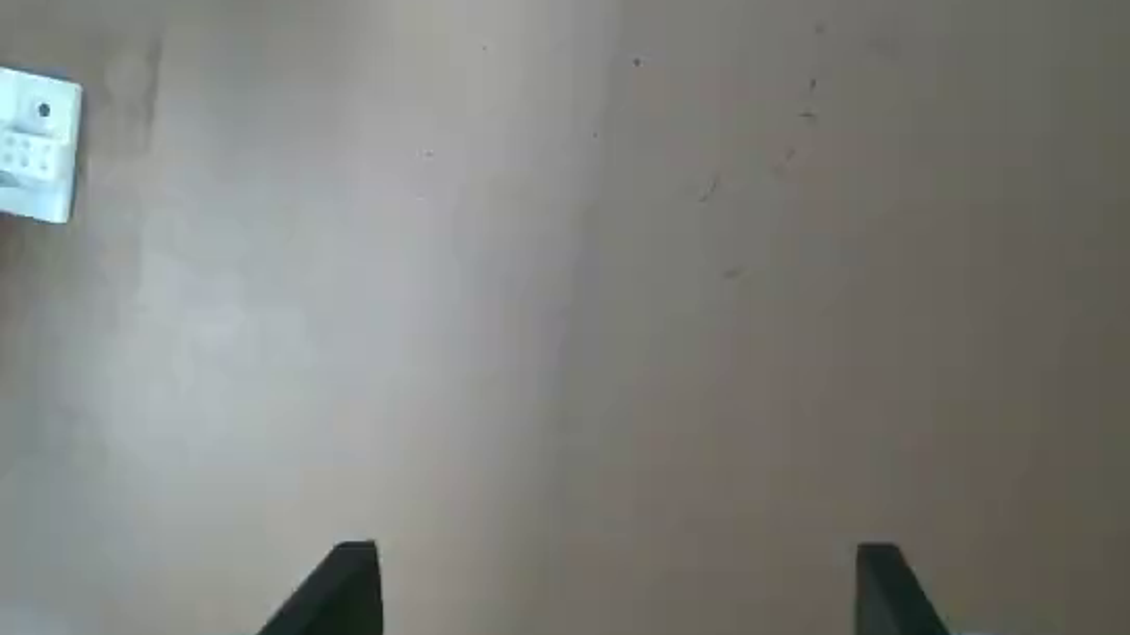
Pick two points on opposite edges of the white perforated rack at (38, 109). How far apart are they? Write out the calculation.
Physical span ≈ 10.0 cm
Opposite edges: (40, 75), (40, 219)
Span in the image = 219 − 75 = 144 px
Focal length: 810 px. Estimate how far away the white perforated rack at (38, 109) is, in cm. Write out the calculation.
Depth = focal length × physical span / span in the image = 810 × 10.0 / 144 = 56.2 cm
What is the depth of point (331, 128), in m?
0.554
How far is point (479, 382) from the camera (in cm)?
57.3
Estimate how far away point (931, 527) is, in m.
0.570
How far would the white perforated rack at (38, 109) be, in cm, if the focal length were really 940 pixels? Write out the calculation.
Depth = focal length × physical span / span in the image = 940 × 10.0 / 144 = 65.3 cm
